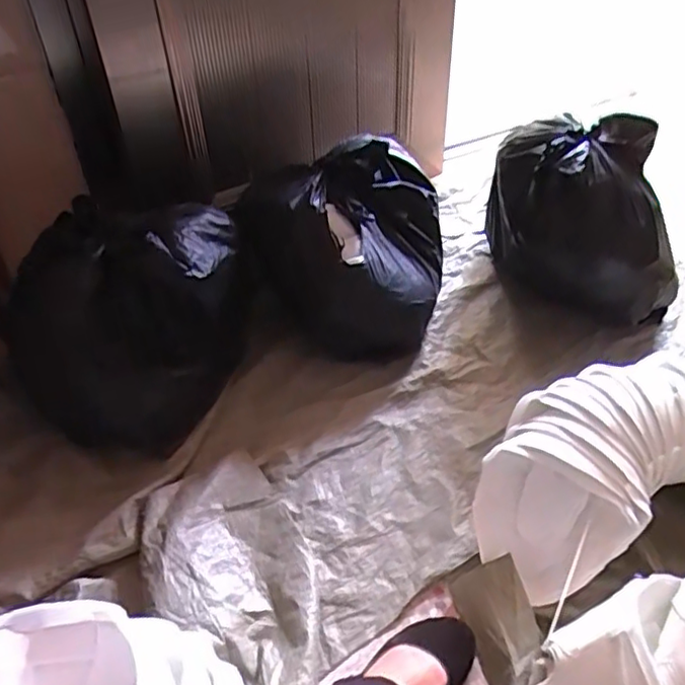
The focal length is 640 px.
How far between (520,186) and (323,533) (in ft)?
2.292

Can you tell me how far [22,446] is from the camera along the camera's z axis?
962mm

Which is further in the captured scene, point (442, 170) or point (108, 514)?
point (442, 170)

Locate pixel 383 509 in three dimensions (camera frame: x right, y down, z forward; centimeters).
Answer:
(6.0, 24.4, 94.2)

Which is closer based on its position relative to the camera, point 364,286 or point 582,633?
point 582,633

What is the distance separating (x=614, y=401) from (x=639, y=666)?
0.338 meters

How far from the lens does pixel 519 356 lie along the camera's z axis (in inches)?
45.33

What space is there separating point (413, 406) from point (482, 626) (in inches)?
14.87

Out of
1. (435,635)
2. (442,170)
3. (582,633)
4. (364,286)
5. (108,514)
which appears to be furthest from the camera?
(442,170)

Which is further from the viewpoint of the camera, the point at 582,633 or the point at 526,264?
the point at 526,264

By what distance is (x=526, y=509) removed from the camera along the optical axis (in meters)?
0.868

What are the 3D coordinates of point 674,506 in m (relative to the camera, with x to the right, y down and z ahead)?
(0.457, 0.225, 0.886)

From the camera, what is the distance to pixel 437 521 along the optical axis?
0.922 m

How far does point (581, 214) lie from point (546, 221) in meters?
0.058

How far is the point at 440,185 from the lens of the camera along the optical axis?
1.611 metres

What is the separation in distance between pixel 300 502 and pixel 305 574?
0.133 metres

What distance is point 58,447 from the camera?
3.195ft

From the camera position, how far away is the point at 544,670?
2.360 ft

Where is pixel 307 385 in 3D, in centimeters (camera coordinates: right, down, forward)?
(-6.1, 7.5, 112.6)

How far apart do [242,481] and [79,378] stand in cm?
31.5

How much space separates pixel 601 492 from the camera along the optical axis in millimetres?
830

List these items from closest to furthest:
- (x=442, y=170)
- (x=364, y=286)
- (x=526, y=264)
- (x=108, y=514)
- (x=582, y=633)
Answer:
(x=582, y=633) → (x=108, y=514) → (x=364, y=286) → (x=526, y=264) → (x=442, y=170)

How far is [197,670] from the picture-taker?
0.540 m
